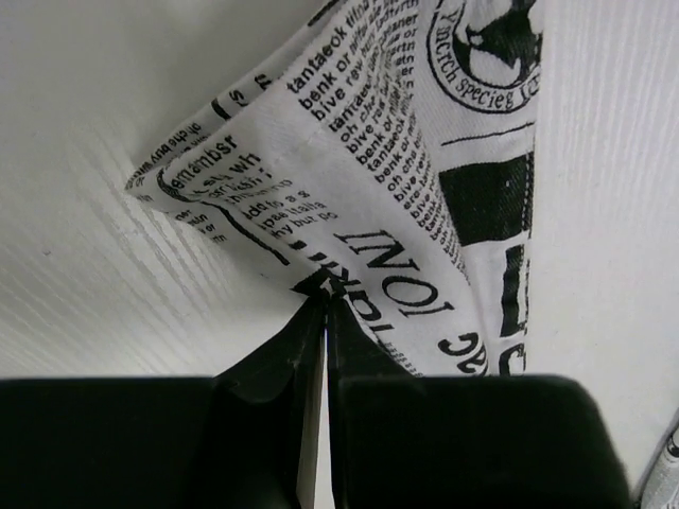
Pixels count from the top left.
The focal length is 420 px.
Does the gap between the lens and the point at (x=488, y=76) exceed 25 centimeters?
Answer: No.
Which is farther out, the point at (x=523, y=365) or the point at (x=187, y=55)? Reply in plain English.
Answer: Of the point at (x=523, y=365) and the point at (x=187, y=55), the more remote from the camera is the point at (x=523, y=365).
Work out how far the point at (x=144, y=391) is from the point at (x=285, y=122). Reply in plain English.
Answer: The straight-line distance between the point at (x=144, y=391) and the point at (x=285, y=122) is 7.7 centimeters.
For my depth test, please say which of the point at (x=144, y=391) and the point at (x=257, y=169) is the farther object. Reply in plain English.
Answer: Between the point at (x=144, y=391) and the point at (x=257, y=169), the greater distance from the camera belongs to the point at (x=257, y=169).
